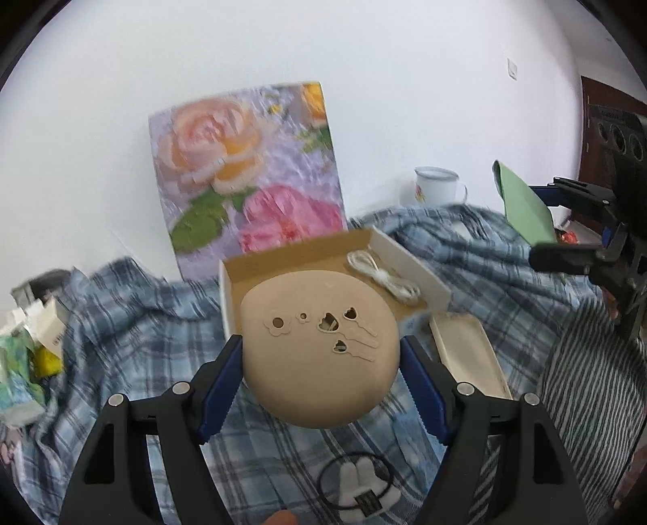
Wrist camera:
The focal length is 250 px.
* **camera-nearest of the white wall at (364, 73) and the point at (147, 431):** the point at (147, 431)
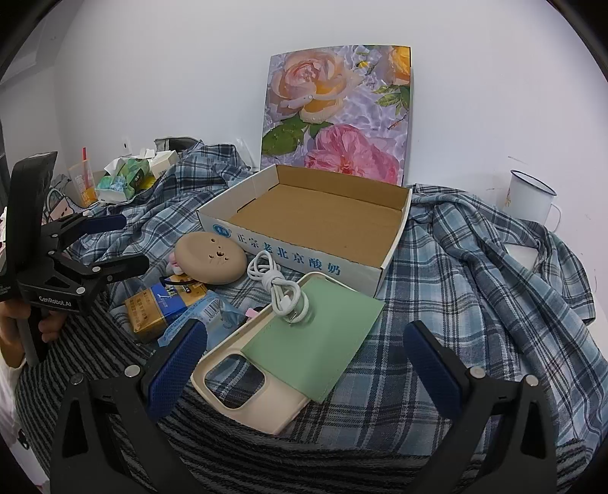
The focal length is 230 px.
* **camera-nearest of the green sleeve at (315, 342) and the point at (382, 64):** the green sleeve at (315, 342)
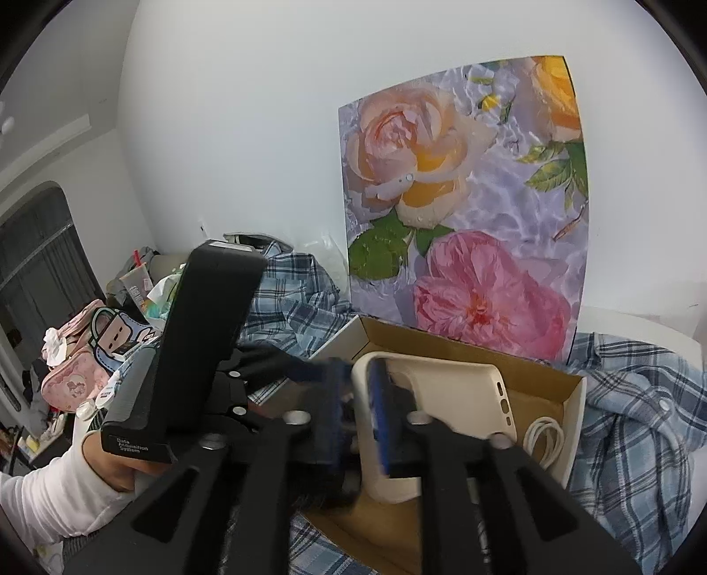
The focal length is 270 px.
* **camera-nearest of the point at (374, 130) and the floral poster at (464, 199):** the floral poster at (464, 199)
